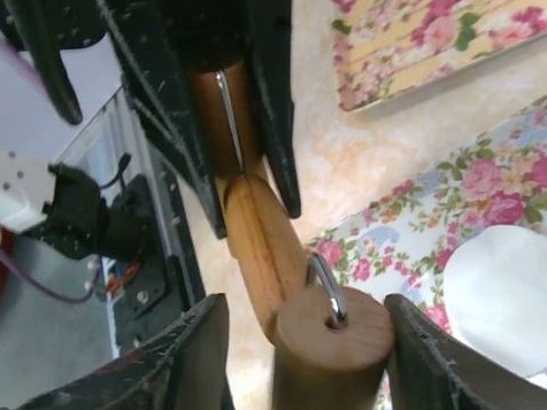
From the camera, which is not to the right of the other, the wooden roller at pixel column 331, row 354 or the dumpling wrapper? Answer: The wooden roller
In a depth map coloured red for near and blue for far, would the wooden roller be redder than the dumpling wrapper? Answer: Yes
Which would be the incorrect pick if the instruction was 'take the one on the left in this view', the dumpling wrapper or the wooden roller? Answer: The dumpling wrapper
From the middle of the image, which direction, left or right, should a sideways sweep go so that it meets the yellow floral tray at pixel column 432, row 14 on its way to the border? Answer: Right
For the shortest reach from an image edge to the yellow floral tray at pixel column 432, row 14, should the arm enter from the right or left edge? Answer: Right
If they were exactly equal in size, which would fill more of the frame: the wooden roller or the dumpling wrapper? Answer: The wooden roller
